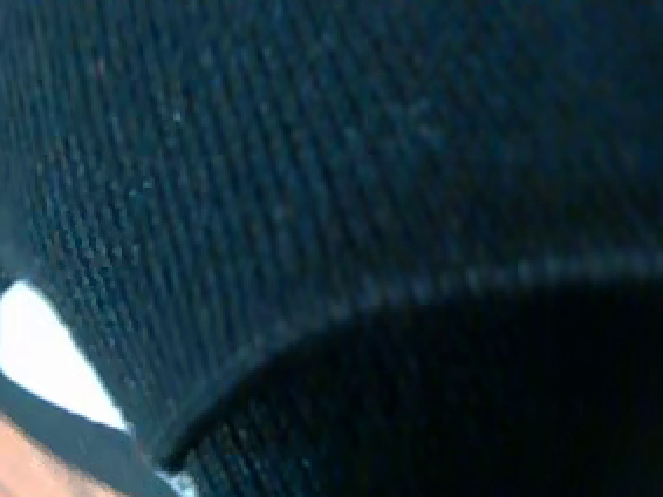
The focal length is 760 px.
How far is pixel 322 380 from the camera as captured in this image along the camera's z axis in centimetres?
6.5

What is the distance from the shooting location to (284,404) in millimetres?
65

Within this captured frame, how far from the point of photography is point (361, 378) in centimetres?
6.5

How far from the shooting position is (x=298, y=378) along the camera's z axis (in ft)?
0.213

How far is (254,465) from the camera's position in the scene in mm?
65

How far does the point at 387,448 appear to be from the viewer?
0.214 ft

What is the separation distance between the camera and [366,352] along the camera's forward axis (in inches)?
2.58

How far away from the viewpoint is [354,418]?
6.5cm
